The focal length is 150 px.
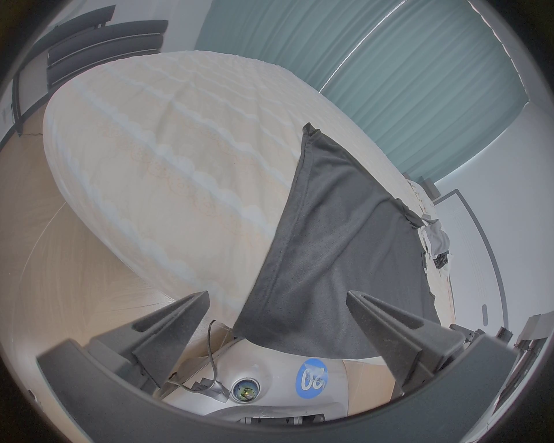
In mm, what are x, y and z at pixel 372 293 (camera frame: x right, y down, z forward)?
(133, 99, 174)

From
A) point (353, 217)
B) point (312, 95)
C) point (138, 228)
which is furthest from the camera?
point (312, 95)

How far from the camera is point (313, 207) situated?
0.594 ft

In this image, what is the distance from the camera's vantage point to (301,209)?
171mm

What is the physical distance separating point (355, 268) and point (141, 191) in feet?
0.79

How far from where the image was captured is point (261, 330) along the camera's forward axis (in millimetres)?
117

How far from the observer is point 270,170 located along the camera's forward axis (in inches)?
7.13

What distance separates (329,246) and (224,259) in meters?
0.11

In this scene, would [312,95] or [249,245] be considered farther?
[312,95]

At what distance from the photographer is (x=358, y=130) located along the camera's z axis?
0.85 m

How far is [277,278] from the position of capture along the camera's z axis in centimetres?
12.4

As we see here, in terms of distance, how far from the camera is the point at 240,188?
145 millimetres

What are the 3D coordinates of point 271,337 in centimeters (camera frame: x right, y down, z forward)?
(-0.5, 11.0, 12.1)

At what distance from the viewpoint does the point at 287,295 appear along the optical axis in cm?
12.3

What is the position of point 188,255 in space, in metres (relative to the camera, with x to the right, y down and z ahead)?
(-0.068, 0.026, 0.105)

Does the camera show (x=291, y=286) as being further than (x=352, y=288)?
No

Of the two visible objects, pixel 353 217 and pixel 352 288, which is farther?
pixel 353 217

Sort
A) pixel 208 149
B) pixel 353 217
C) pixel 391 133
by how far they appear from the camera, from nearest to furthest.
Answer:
pixel 208 149 → pixel 353 217 → pixel 391 133

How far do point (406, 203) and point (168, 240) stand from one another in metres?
0.88

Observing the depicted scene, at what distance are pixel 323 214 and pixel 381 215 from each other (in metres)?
0.22

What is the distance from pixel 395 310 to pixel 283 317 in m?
0.09

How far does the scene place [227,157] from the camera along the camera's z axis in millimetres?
154

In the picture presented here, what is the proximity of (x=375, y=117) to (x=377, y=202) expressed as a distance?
57.08 inches
